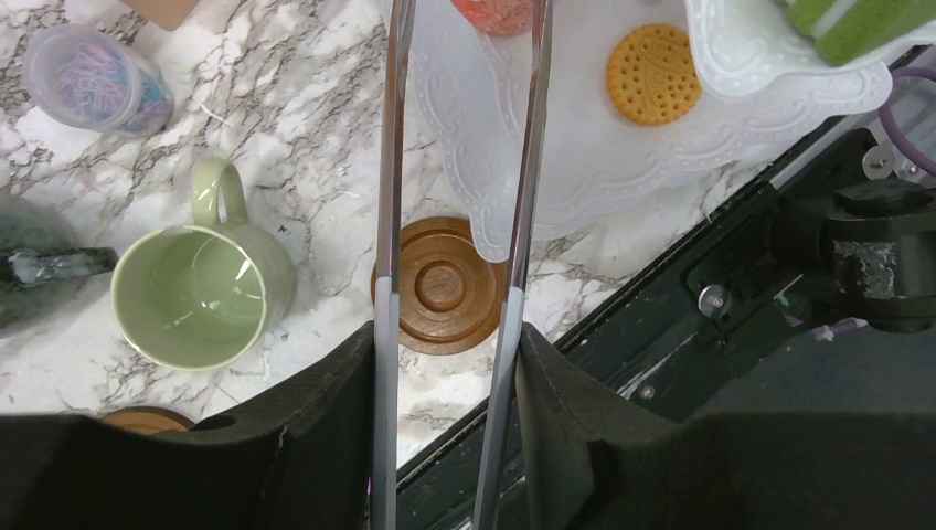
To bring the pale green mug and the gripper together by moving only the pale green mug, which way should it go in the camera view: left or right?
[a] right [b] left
[a] right
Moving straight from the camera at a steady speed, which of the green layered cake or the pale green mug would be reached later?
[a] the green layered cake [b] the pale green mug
[b] the pale green mug
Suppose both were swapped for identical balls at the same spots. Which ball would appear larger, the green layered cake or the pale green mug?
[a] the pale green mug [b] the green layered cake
[b] the green layered cake
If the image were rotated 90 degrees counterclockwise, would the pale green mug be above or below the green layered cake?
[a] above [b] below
[b] below
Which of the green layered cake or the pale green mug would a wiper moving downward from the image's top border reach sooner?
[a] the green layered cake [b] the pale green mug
[a] the green layered cake
